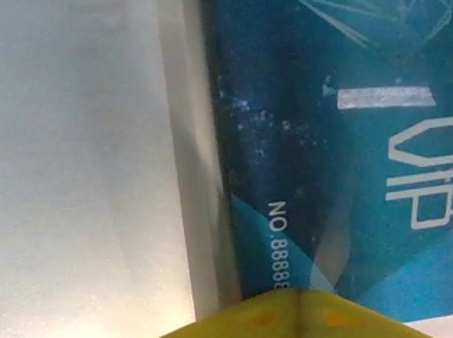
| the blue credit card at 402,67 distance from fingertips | 4.8 centimetres |
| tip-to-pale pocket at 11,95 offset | 3.8 centimetres to the left; 4.4 centimetres up; 0.3 centimetres back |
